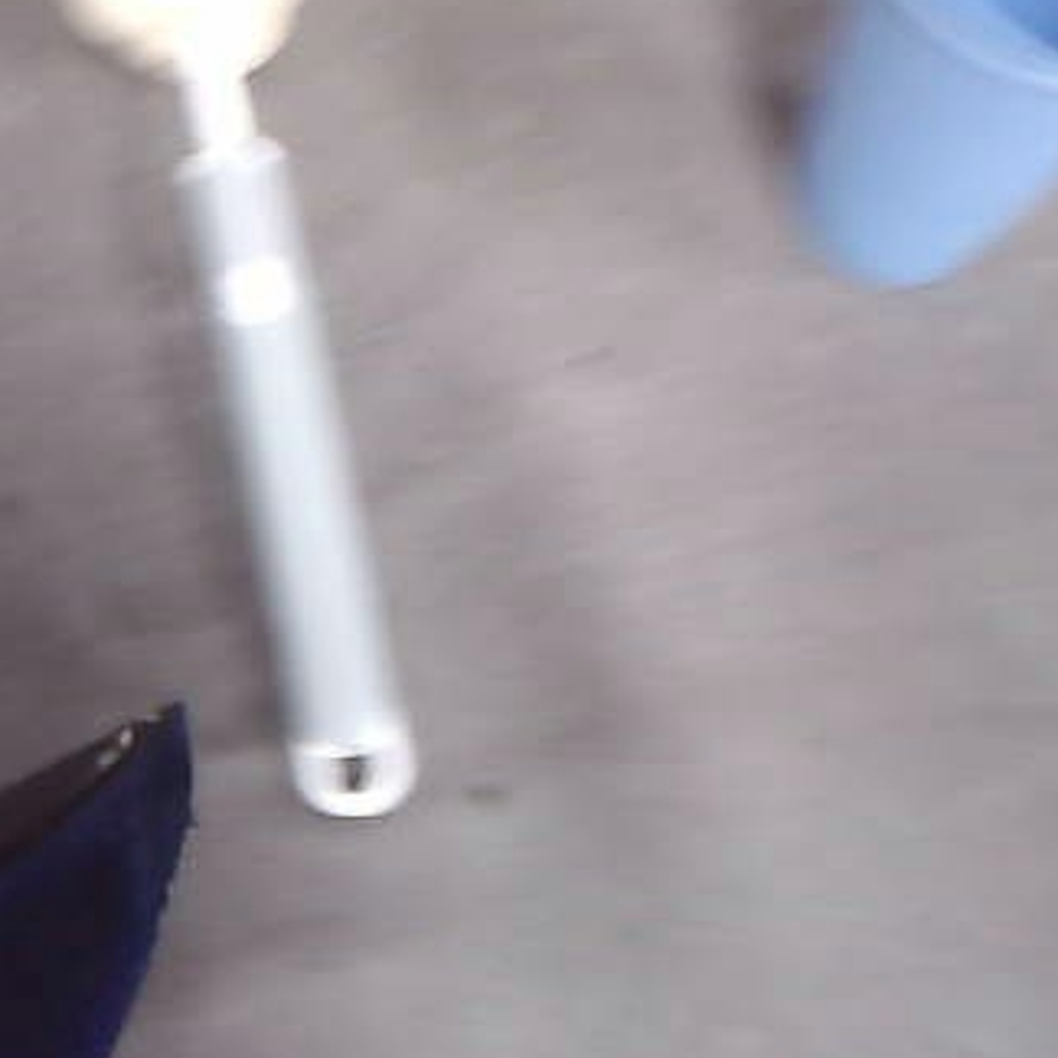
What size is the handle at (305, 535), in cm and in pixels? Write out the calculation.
Physical size ≈ 16.4 cm
Opposite edges: (225, 147), (364, 815)
Size in the image = √((364 − 225)² + (815 − 147)²) = 682 px
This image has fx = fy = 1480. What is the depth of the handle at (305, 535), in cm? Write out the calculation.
Depth = focal length × physical size ÷ size in the image = 1480 × 16.4 ÷ 682 = 35.6 cm
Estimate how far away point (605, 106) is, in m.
0.431
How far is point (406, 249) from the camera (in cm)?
38.9
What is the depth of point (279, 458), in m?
0.340
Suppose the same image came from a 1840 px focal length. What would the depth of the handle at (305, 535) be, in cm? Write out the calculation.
Depth = focal length × physical size ÷ size in the image = 1840 × 16.4 ÷ 682 = 44.2 cm
